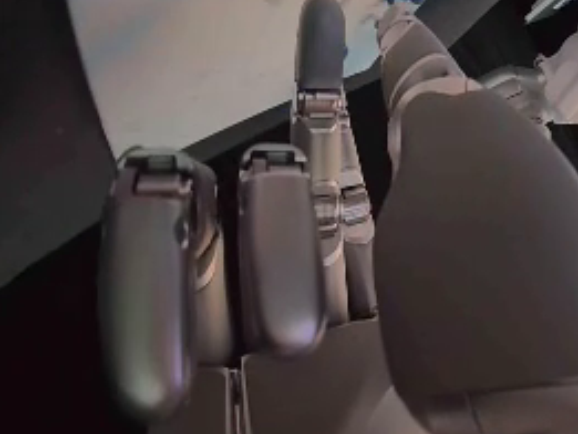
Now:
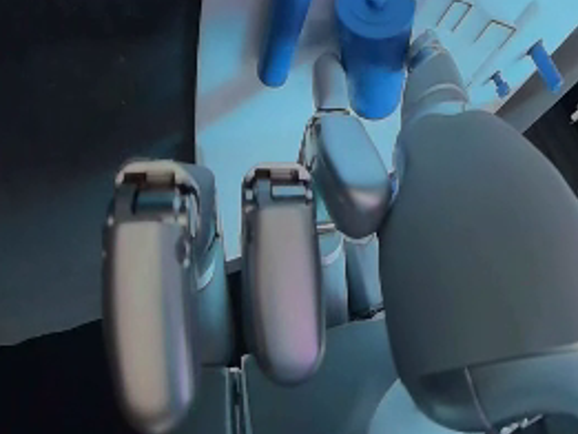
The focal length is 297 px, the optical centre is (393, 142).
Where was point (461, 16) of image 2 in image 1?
out of view
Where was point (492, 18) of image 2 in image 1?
out of view
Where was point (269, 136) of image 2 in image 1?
out of view
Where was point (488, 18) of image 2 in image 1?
out of view
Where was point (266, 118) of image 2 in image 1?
out of view
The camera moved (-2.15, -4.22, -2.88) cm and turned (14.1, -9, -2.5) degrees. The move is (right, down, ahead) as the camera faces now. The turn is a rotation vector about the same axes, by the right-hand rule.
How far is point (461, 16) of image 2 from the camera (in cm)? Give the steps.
Same point in image 1: out of view, so can't triangulate
Depth by eye ~ 15.7 cm
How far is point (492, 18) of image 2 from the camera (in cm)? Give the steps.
Same point in image 1: out of view, so can't triangulate
Depth by eye ~ 16.7 cm
